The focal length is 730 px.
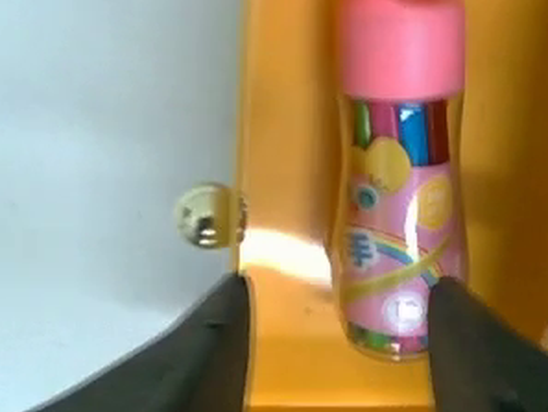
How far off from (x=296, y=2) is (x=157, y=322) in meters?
0.224

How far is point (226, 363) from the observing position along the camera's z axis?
11.0cm

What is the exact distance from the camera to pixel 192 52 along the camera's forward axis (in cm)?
35.9

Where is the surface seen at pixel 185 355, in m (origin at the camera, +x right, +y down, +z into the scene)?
(-0.012, 0.020, 0.101)

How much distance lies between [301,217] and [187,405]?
20.0 centimetres

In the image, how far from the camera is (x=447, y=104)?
0.760 ft

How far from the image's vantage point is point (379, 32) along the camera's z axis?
0.732 ft

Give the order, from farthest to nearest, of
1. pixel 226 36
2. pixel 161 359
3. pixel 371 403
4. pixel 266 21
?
pixel 226 36 → pixel 371 403 → pixel 266 21 → pixel 161 359

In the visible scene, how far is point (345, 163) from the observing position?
24.7 cm

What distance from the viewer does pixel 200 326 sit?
115mm

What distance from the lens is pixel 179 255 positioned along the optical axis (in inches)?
15.73

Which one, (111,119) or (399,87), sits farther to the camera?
(111,119)

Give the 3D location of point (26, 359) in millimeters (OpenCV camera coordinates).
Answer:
(-137, 85, 423)

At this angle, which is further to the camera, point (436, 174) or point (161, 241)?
point (161, 241)

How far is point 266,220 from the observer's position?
28.3 centimetres

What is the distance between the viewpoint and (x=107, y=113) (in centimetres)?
37.0

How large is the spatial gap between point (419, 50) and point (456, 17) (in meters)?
0.018

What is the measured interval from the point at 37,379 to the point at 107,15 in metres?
0.210

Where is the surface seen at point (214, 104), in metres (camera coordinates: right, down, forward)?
(-0.029, -0.051, 0.368)

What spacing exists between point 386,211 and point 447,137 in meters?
0.031

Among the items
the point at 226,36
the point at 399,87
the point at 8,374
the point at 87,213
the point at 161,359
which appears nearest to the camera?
the point at 161,359

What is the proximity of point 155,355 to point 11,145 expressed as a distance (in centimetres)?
30.1

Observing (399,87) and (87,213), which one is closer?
(399,87)
